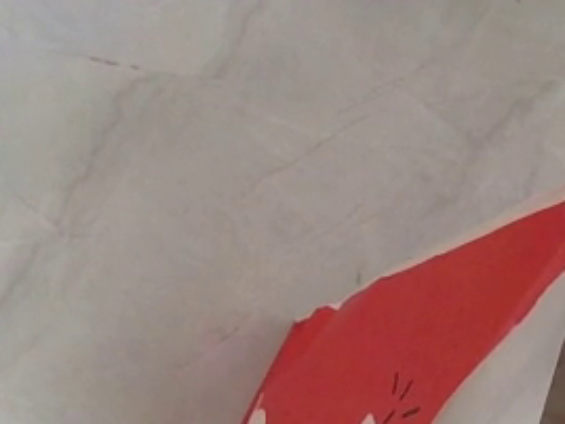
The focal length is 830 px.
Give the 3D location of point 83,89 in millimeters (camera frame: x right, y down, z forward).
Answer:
(-74, -46, 332)

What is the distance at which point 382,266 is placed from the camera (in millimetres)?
343

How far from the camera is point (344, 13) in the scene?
0.36 m

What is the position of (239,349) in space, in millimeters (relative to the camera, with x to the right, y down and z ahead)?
(-16, 53, 325)

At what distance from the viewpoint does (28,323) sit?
31.3 centimetres

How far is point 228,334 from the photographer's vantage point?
0.33 m

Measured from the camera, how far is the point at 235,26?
348 mm

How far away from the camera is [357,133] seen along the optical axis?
0.35 meters

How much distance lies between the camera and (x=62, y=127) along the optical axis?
0.33 m

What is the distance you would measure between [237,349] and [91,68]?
0.396 ft

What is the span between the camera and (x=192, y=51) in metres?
0.34

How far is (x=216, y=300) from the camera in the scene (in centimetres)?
32.7

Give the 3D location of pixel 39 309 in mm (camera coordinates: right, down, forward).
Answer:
(-86, 35, 315)

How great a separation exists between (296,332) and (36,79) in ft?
0.44

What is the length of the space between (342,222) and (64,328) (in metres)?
0.11
